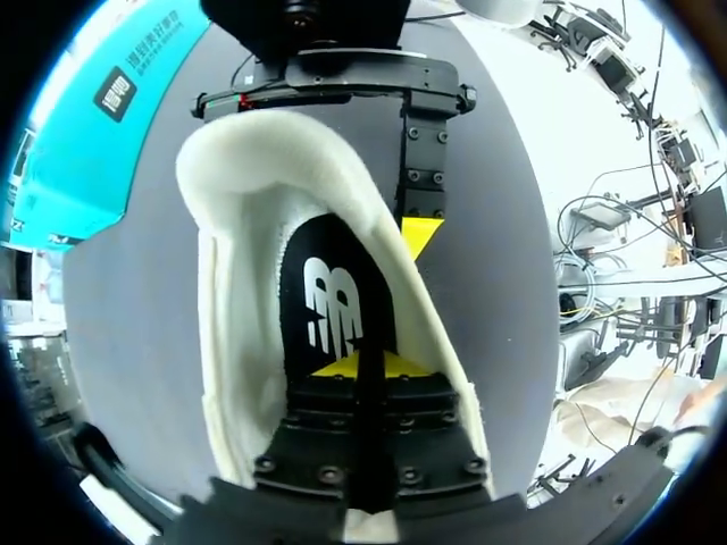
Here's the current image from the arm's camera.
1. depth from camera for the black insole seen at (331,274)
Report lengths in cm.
11.6
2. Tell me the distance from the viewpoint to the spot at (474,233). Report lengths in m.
0.159
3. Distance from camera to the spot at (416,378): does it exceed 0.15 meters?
no
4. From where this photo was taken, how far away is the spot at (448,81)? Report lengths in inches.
3.0
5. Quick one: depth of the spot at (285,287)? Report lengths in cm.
11.4
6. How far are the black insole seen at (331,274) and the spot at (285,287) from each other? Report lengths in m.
0.024
